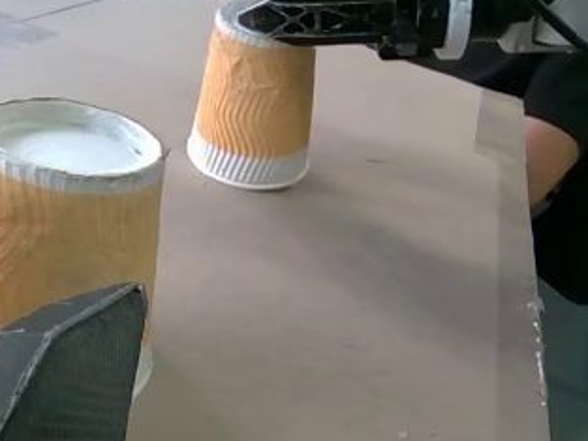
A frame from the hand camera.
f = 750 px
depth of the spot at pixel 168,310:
294 millimeters.
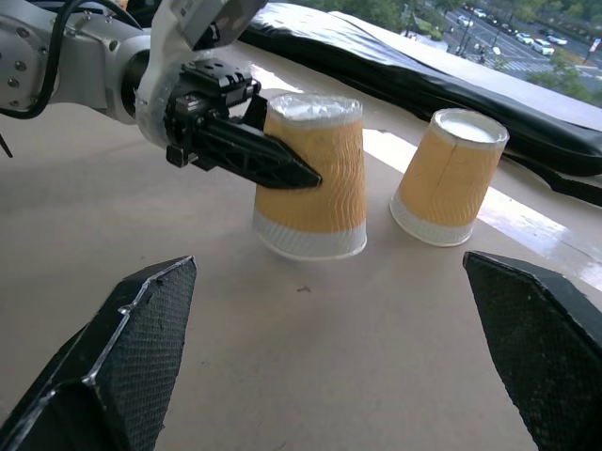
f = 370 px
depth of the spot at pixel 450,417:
182 millimeters.
